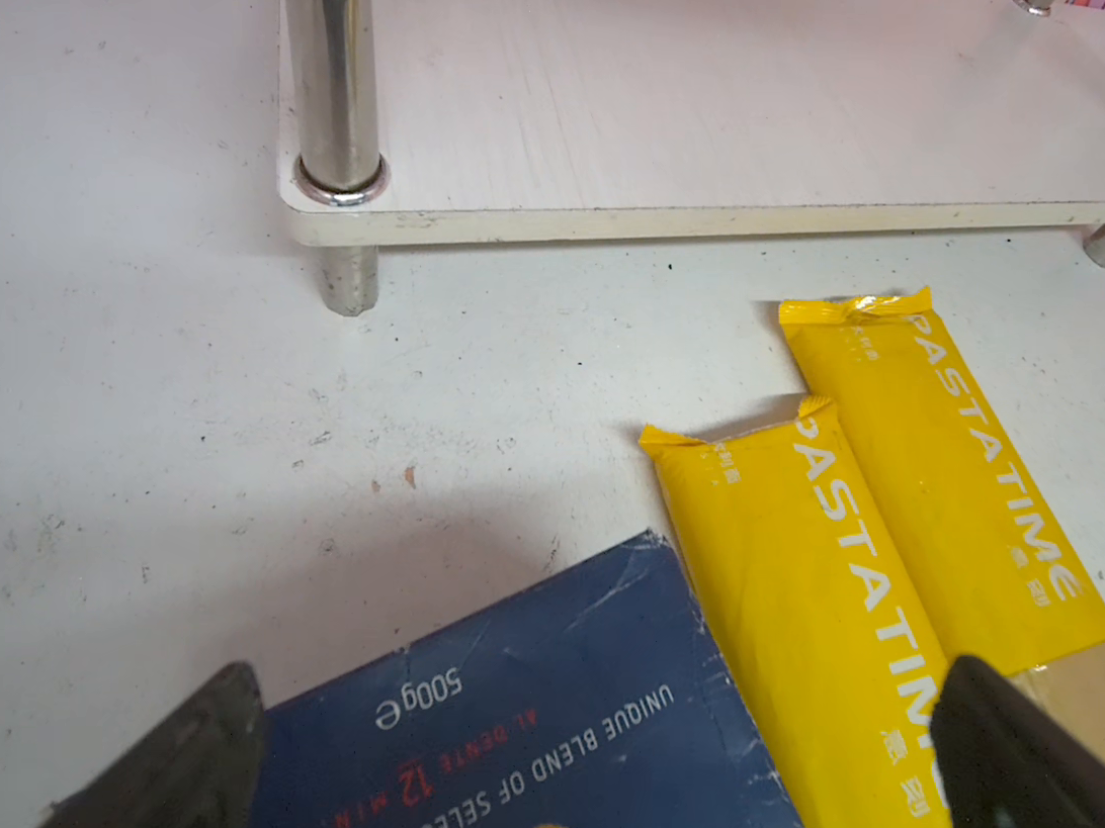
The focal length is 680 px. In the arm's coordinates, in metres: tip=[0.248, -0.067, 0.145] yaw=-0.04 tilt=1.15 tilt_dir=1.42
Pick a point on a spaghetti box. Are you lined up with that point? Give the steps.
Spaghetti box: pixel (530, 777)
Spot straight below the gripper: (509, 778)
Offset right in the picture ≈ 0.005 m
Offset up in the picture ≈ 0.000 m
Picture right, in the arm's axes = (cos(yaw), sin(yaw)) = (cos(-0.04), sin(-0.04)) = (0.999, -0.040)
Picture up, in the arm's axes = (-sin(yaw), cos(yaw)) = (0.040, 0.999)
Move = offset right * picture right + offset up * picture up = 0.005 * (0.999, -0.040) + 0.000 * (0.040, 0.999) = (0.005, 0.000) m
Goal = tip + move = (0.248, -0.067) + (0.005, 0.000) = (0.253, -0.067) m
Length of the move = sqrt(0.005^2 + 0.000^2) = 0.005 m
Lined up (within 0.02 m)? 0.005 < 0.02, so yes
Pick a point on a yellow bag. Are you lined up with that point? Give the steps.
Yellow bag: pixel (1016, 605)
Spot straight below the gripper: (509, 778)
Offset right in the picture ≈ 0.192 m
Offset up in the picture ≈ 0.060 m
Picture right, in the arm's axes = (cos(yaw), sin(yaw)) = (cos(-0.04), sin(-0.04)) = (0.999, -0.040)
Picture up, in the arm's axes = (-sin(yaw), cos(yaw)) = (0.040, 0.999)
Move = offset right * picture right + offset up * picture up = 0.192 * (0.999, -0.040) + 0.060 * (0.040, 0.999) = (0.194, 0.052) m
Goal = tip + move = (0.248, -0.067) + (0.194, 0.052) = (0.442, -0.015) m
Length of the move = sqrt(0.194^2 + 0.052^2) = 0.201 m
Lined up (within 0.02 m)? 0.201 >= 0.02, so no
